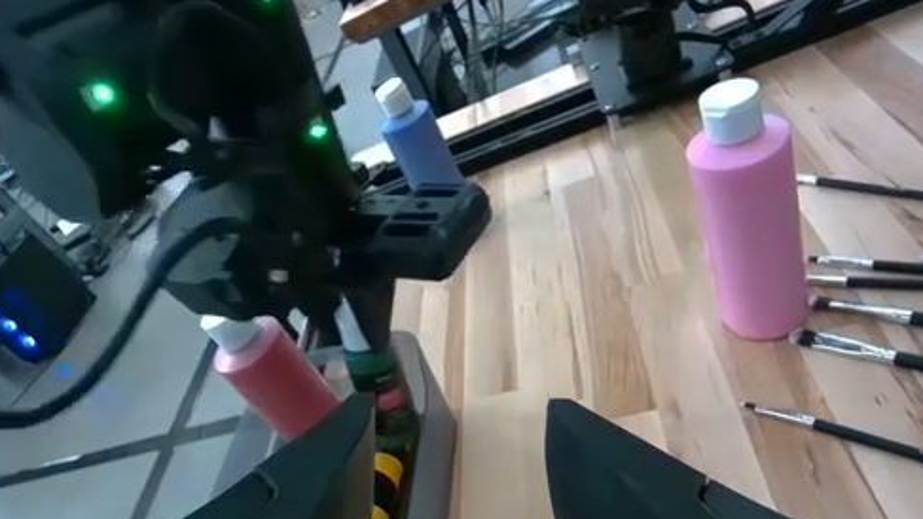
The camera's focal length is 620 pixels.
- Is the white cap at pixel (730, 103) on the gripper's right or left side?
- Right.
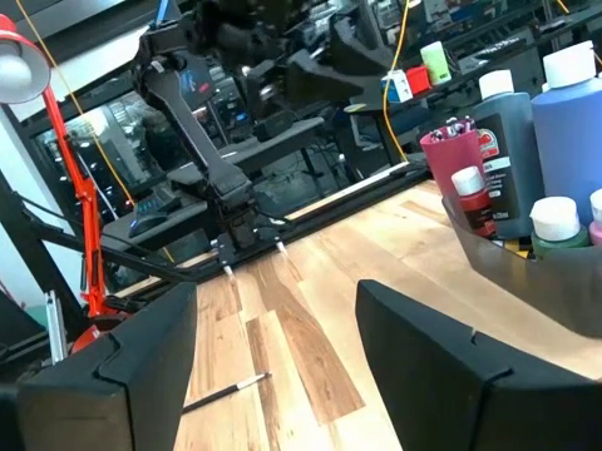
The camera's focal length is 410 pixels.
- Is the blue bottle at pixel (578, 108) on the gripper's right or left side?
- Right.
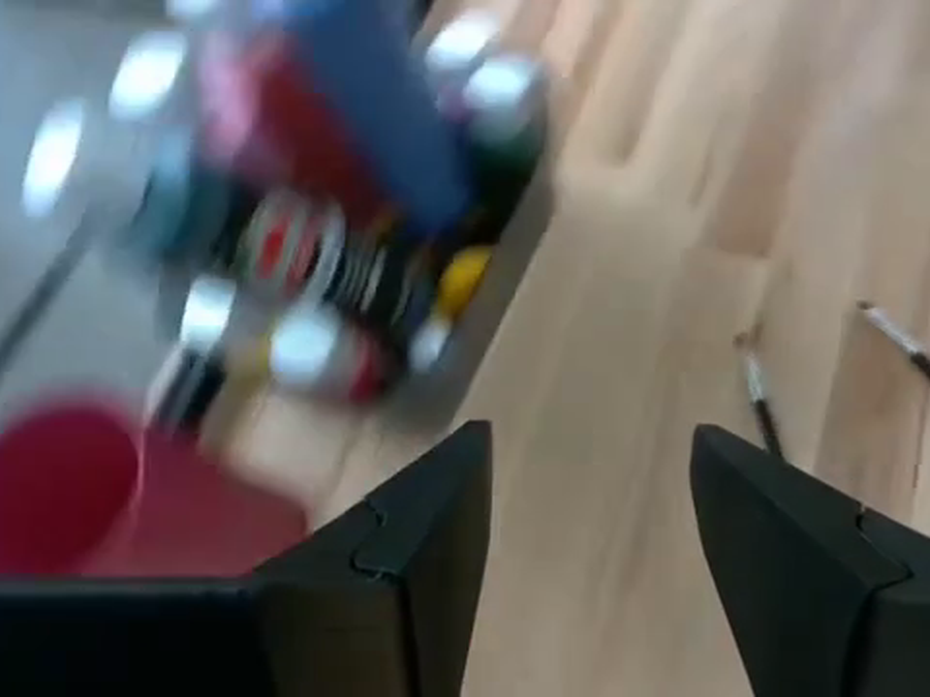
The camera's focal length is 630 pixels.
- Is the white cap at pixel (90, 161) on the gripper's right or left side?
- Left.
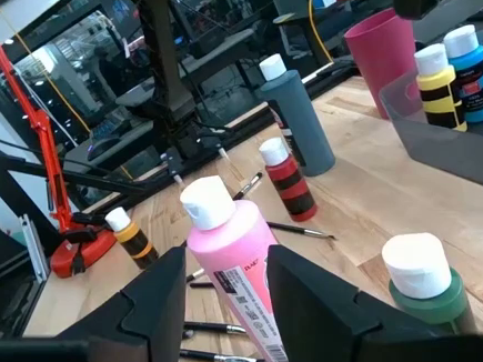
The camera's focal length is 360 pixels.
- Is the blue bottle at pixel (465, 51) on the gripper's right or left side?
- Right.
